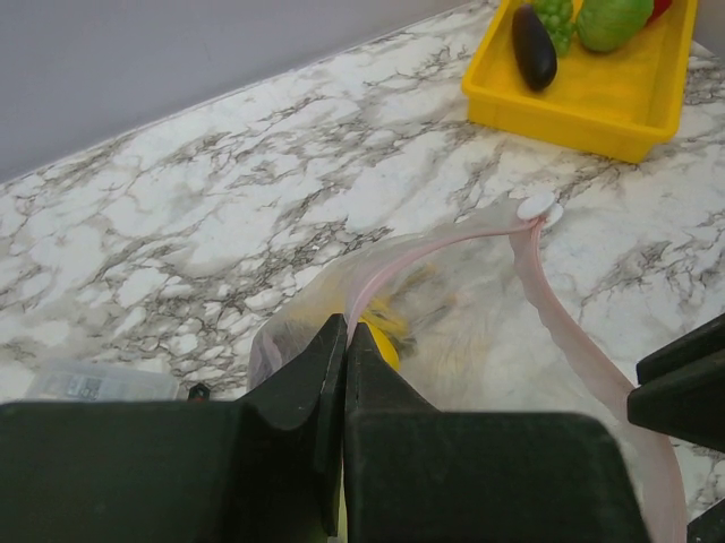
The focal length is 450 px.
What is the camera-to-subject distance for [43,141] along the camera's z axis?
587 mm

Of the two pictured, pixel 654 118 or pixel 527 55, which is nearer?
pixel 654 118

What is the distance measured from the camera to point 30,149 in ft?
1.923

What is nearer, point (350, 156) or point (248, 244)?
point (248, 244)

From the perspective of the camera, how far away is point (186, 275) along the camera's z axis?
0.502 meters

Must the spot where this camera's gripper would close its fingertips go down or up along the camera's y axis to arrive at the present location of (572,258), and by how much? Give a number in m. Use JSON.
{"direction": "up", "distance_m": 0.039}

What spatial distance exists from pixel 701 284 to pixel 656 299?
5.4cm

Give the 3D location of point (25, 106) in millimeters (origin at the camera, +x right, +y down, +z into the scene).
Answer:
(-422, -211, 545)

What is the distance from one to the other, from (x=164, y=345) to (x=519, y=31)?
62.4cm

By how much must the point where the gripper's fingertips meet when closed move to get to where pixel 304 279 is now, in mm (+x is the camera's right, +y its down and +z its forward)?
(-61, -15, 340)

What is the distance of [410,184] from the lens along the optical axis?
1.791 ft

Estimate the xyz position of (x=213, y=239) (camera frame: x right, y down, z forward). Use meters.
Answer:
(-0.180, -0.045, 0.524)

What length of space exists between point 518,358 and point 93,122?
619 millimetres

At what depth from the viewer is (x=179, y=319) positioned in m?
0.475

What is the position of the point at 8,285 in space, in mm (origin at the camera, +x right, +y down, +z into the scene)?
(-414, 10, 509)

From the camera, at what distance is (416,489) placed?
29mm

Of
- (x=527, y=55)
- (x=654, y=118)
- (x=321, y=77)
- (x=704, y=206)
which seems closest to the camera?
(x=704, y=206)

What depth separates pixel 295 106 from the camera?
627 millimetres

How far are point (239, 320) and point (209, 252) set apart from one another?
99mm

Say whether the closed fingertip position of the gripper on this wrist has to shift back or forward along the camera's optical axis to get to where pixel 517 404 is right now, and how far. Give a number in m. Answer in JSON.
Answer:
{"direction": "forward", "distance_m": 0.260}

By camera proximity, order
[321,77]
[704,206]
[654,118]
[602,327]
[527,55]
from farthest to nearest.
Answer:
[321,77], [527,55], [654,118], [704,206], [602,327]

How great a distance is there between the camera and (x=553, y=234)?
50.1 centimetres

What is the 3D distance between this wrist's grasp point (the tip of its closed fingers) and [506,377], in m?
0.317

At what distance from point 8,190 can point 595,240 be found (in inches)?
29.11

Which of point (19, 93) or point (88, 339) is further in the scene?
point (19, 93)

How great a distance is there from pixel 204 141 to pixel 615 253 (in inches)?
20.99

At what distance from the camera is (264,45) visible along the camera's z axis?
632mm
